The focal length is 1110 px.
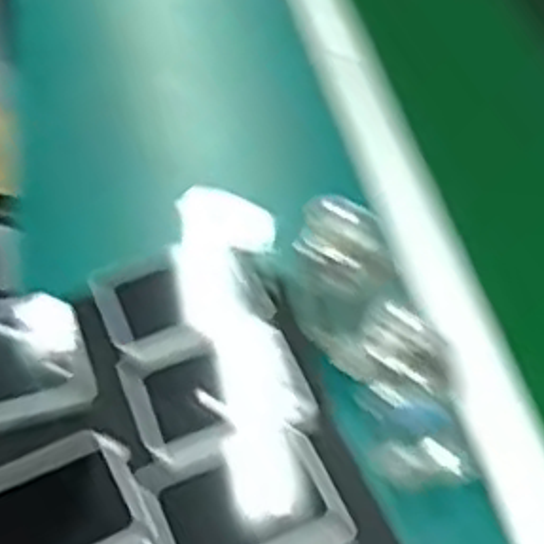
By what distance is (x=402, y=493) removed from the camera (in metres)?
0.681

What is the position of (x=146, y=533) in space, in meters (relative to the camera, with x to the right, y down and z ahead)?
(-0.073, 0.152, 0.635)

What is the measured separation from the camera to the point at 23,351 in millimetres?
783

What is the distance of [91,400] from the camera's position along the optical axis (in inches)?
28.73

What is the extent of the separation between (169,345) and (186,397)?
1.67 inches

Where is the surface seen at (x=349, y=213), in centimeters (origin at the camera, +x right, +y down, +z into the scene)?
(5.0, -3.7, 71.6)

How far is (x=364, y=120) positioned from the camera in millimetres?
1015

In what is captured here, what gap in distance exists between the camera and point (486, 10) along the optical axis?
202.7cm

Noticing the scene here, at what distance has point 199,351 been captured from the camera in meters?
0.732

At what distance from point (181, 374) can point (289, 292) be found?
12.0 centimetres

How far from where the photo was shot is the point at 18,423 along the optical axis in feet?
2.360

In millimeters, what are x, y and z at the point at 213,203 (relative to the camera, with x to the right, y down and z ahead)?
(-59, -68, 1119)

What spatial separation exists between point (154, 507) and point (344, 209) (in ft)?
0.728

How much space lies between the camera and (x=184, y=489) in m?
0.656

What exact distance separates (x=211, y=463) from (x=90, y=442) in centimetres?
8.2

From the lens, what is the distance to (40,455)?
67.8cm
